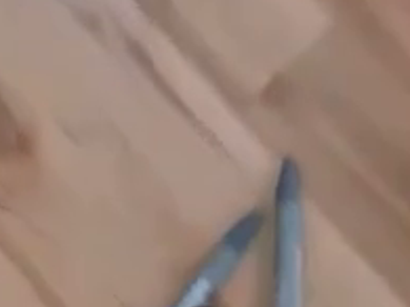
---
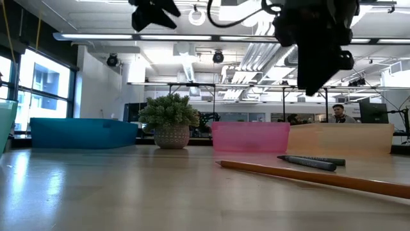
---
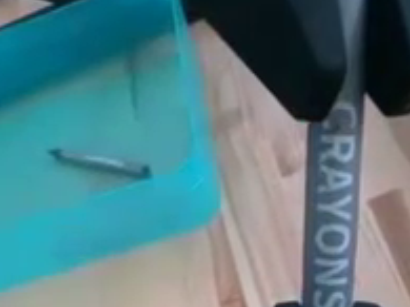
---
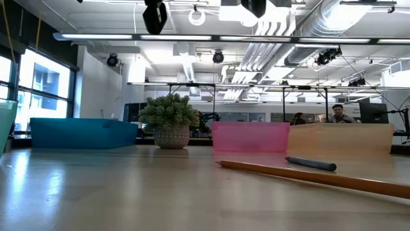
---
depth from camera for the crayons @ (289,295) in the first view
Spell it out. twenty-two centimetres
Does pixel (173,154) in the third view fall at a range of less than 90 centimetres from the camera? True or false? true
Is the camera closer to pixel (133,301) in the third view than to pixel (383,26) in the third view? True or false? false
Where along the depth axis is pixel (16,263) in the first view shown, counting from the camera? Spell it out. twenty-four centimetres
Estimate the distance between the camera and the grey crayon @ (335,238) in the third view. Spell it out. ten centimetres
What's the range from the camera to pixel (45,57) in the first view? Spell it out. twenty-five centimetres
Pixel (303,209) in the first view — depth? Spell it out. twenty-two centimetres
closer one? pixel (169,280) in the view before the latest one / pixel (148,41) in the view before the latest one pixel (169,280) in the view before the latest one
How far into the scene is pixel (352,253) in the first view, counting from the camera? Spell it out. twenty-one centimetres
